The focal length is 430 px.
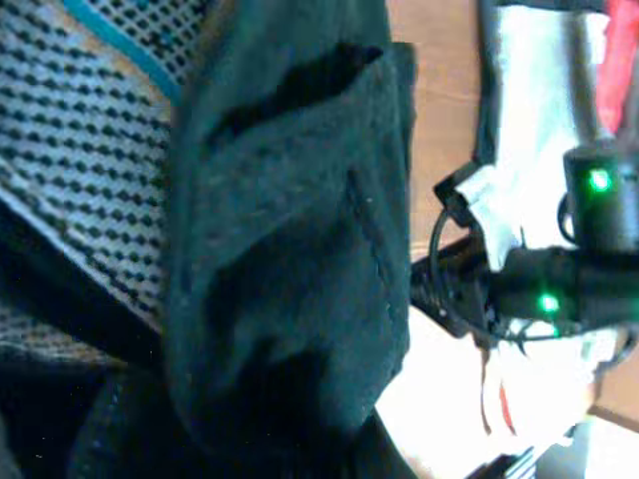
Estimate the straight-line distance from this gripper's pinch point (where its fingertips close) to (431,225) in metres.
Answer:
0.368

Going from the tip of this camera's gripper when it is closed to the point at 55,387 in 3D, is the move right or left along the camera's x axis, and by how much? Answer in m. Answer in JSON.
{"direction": "left", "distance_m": 0.129}

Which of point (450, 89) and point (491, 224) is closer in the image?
point (491, 224)

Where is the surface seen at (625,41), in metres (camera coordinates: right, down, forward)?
(0.469, -0.303, 0.655)

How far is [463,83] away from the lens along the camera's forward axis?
445 mm

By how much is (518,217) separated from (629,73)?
36.6cm

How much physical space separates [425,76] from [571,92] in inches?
11.99

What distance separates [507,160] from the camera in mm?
511

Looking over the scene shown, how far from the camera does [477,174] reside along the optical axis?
323 mm

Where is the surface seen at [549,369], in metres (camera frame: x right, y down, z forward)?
(0.346, 0.196, 0.646)

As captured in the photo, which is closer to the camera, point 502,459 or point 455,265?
point 455,265

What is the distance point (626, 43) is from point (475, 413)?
0.603 metres

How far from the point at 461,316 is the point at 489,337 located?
0.026 meters

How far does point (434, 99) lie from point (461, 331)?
0.732 feet

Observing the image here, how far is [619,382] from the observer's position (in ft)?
2.761

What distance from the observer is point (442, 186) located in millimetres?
328

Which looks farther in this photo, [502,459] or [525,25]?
[502,459]

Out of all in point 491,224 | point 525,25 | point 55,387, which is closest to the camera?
point 55,387

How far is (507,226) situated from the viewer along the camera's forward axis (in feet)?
1.102

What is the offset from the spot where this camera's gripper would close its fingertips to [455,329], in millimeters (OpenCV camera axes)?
(111, 39, 254)

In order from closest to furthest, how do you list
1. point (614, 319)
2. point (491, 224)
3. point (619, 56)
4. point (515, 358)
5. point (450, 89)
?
point (614, 319)
point (491, 224)
point (450, 89)
point (515, 358)
point (619, 56)

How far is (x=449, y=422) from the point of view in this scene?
515mm

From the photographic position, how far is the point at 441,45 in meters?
0.416

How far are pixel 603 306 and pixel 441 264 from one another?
0.117 meters

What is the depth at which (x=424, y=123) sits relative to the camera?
41.3cm

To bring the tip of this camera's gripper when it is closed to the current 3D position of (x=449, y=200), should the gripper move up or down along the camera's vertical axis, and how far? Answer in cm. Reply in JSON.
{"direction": "up", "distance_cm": 6.3}

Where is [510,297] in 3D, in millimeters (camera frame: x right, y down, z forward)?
(141, 43, 317)
